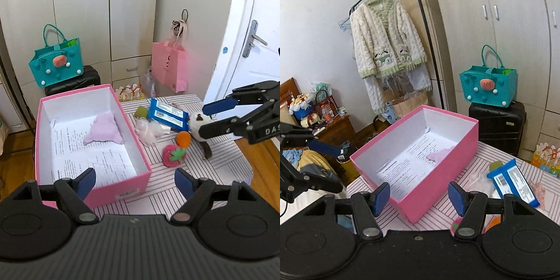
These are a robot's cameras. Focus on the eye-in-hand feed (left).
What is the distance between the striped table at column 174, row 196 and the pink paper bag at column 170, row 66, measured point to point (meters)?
About 0.780 m.
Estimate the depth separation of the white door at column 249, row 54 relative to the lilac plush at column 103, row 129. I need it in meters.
About 0.198 m.
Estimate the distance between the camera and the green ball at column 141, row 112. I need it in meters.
About 0.481 m.
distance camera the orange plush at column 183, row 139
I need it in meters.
About 0.427 m.
